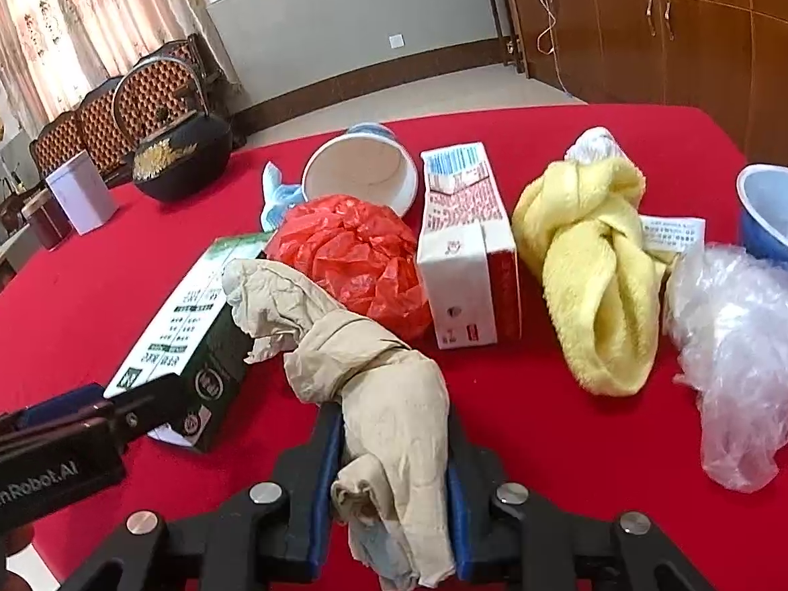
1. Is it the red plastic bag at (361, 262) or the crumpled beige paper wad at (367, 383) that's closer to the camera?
the crumpled beige paper wad
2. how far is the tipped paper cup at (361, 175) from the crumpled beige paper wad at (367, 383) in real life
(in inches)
7.0 in
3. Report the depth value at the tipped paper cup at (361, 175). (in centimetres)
25.1 cm
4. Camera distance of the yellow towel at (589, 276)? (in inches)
5.2 in
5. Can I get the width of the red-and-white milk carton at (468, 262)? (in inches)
1.4 in
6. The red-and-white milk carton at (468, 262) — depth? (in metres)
0.145 m
